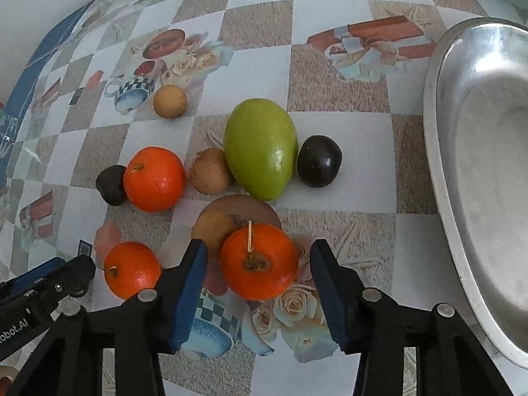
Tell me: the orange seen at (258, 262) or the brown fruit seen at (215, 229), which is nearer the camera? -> orange
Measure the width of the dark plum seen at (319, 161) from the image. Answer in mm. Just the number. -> 22
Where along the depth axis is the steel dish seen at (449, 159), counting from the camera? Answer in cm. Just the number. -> 11.6
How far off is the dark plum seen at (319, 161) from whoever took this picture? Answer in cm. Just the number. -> 12.5
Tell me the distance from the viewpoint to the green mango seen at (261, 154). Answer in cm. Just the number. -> 12.5
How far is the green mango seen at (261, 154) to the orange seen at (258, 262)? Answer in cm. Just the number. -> 5.0
